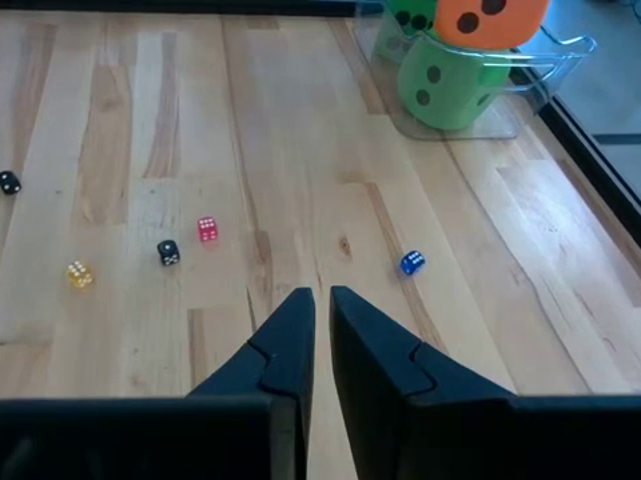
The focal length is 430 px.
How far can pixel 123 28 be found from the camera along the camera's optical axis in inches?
19.42

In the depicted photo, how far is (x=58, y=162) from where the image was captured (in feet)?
1.176

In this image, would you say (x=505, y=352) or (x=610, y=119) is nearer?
(x=505, y=352)

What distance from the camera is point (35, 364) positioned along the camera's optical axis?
0.856ft

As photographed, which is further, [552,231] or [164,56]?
[164,56]

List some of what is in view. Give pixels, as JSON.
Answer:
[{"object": "clear plastic tray", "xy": [558, 60]}]

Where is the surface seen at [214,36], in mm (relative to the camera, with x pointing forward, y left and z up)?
(511, 127, 243)

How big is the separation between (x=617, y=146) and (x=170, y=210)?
2.234 metres

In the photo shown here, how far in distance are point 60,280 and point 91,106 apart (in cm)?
19.8

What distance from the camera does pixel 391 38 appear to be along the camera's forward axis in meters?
0.495

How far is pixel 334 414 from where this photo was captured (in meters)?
0.279

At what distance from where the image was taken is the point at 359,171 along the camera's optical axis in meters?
0.415

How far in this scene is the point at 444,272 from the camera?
361 millimetres

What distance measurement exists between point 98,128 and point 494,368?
0.390 m

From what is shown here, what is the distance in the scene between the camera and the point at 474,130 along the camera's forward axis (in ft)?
1.568

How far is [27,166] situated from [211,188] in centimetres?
15.7

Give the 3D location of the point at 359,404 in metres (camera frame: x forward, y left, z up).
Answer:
(0.081, -0.007, -0.030)

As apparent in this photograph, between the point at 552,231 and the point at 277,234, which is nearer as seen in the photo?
the point at 277,234
